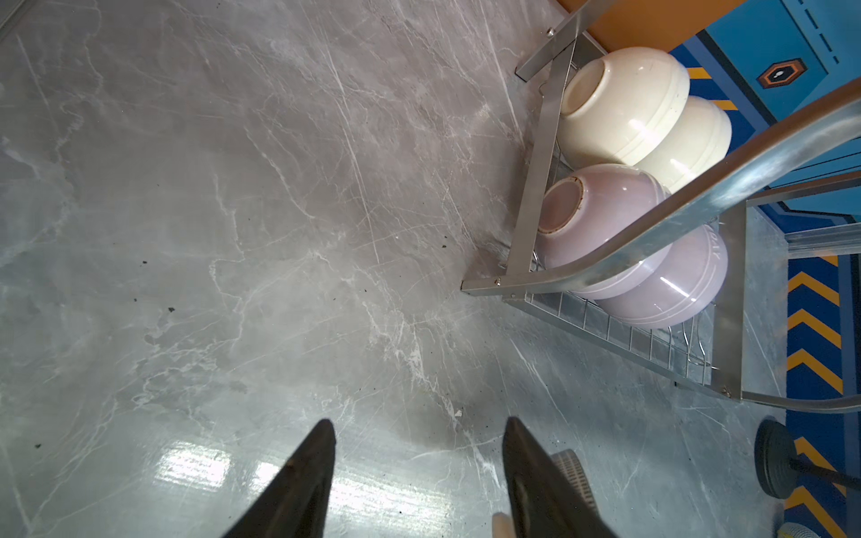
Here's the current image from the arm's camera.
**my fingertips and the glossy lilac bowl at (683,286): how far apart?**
26.3 centimetres from the fingertips.

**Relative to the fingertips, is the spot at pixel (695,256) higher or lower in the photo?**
The spot at pixel (695,256) is higher in the photo.

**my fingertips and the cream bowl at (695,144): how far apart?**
34.0 centimetres from the fingertips.

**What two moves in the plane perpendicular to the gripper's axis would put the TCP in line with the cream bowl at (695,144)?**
It's 24.8 centimetres right and 5.6 centimetres up.

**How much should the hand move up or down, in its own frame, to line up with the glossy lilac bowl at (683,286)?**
Go 3.8 centimetres down.

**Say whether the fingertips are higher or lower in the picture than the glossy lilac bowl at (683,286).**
In the picture, the fingertips appear lower than the glossy lilac bowl at (683,286).

